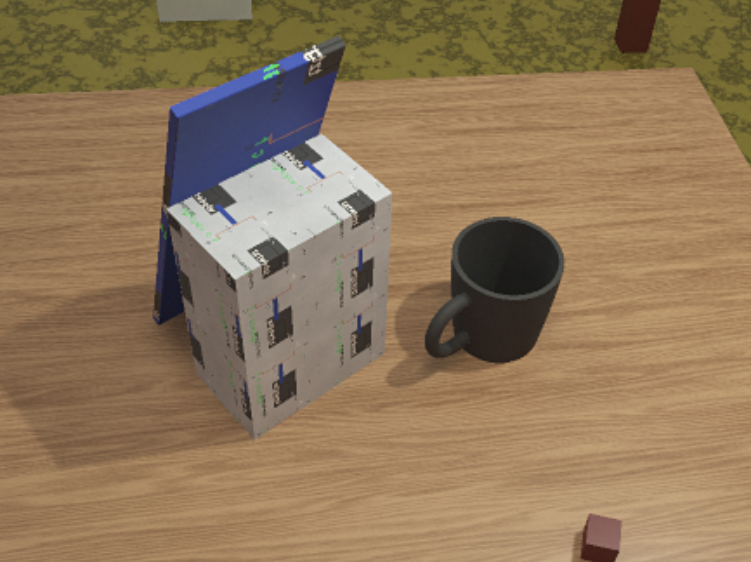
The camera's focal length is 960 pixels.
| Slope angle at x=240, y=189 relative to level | 0° |
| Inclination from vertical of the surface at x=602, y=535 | 90° |
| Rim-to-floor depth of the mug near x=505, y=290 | 7.3 centimetres |
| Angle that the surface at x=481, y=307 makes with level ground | 86° |
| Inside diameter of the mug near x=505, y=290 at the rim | 6.8 centimetres |
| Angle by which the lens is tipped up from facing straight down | 42° |
